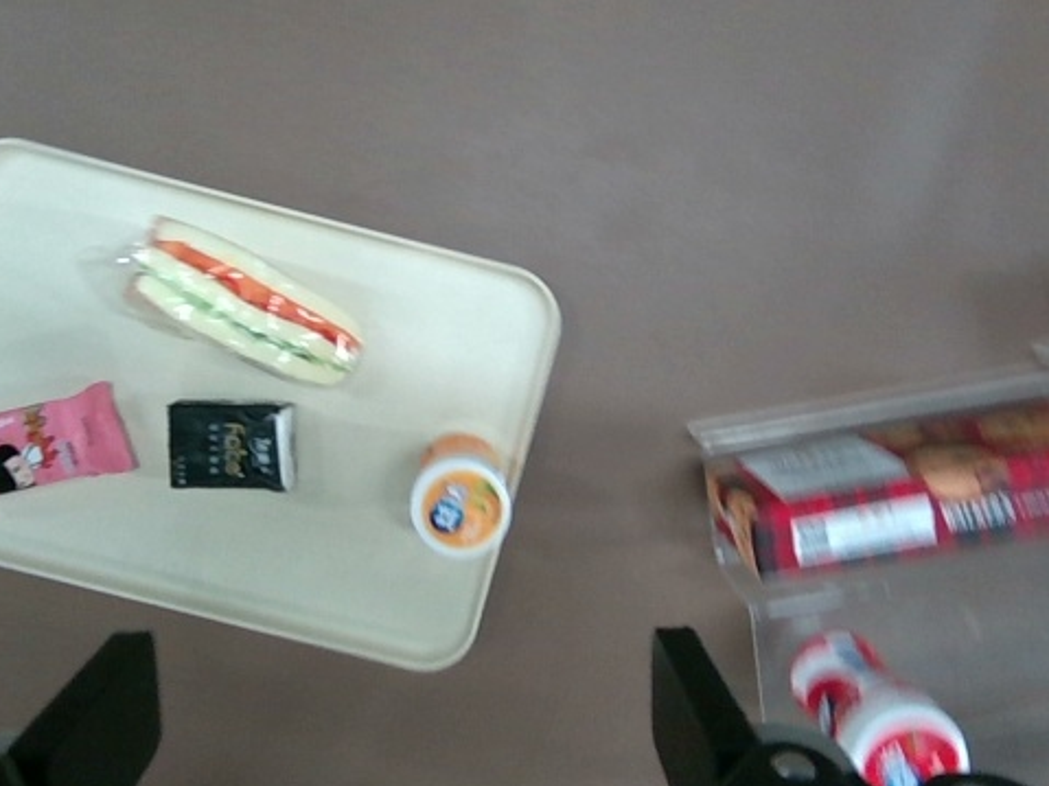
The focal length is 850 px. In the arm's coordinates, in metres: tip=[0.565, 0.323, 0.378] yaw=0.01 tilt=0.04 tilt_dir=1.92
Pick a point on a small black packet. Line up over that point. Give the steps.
Small black packet: at (224, 443)
Where the gripper would land: (461, 375)
Gap right in the picture ~ -0.142 m
Gap up in the picture ~ -0.035 m
Picture right, in the arm's axes = (cos(yaw), sin(yaw)) = (cos(0.01), sin(0.01)) = (1.000, 0.010)
Picture up, in the arm's axes = (-sin(yaw), cos(yaw)) = (-0.010, 1.000)
Move = gap right * picture right + gap up * picture up = -0.142 * (1.000, 0.010) + (-0.035) * (-0.010, 1.000) = (-0.142, -0.036) m
New position = tip + move = (0.565, 0.323) + (-0.142, -0.036) = (0.423, 0.287) m
Distance to move = sqrt((-0.142)**2 + (-0.036)**2) = 0.146 m
Already lined up (within 0.02 m)? 0.146 >= 0.02, so no
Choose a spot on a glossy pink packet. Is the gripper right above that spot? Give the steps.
Glossy pink packet: at (49, 443)
Where the gripper would land: (461, 375)
Gap right in the picture ~ -0.245 m
Gap up in the picture ~ -0.032 m
Picture right, in the arm's axes = (cos(yaw), sin(yaw)) = (cos(0.01), sin(0.01)) = (1.000, 0.010)
Picture up, in the arm's axes = (-sin(yaw), cos(yaw)) = (-0.010, 1.000)
Move = gap right * picture right + gap up * picture up = -0.245 * (1.000, 0.010) + (-0.032) * (-0.010, 1.000) = (-0.245, -0.034) m
New position = tip + move = (0.565, 0.323) + (-0.245, -0.034) = (0.320, 0.289) m
Distance to move = sqrt((-0.245)**2 + (-0.034)**2) = 0.247 m
Lined up (within 0.02 m)? 0.247 >= 0.02, so no
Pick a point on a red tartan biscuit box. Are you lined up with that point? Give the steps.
Red tartan biscuit box: at (1028, 471)
Where the gripper would land: (461, 375)
Gap right in the picture ~ 0.291 m
Gap up in the picture ~ -0.042 m
Picture right, in the arm's axes = (cos(yaw), sin(yaw)) = (cos(0.01), sin(0.01)) = (1.000, 0.010)
Picture up, in the arm's axes = (-sin(yaw), cos(yaw)) = (-0.010, 1.000)
Move = gap right * picture right + gap up * picture up = 0.291 * (1.000, 0.010) + (-0.042) * (-0.010, 1.000) = (0.291, -0.039) m
New position = tip + move = (0.565, 0.323) + (0.291, -0.039) = (0.856, 0.284) m
Distance to move = sqrt(0.291**2 + (-0.039)**2) = 0.294 m
Lined up (within 0.02 m)? 0.294 >= 0.02, so no
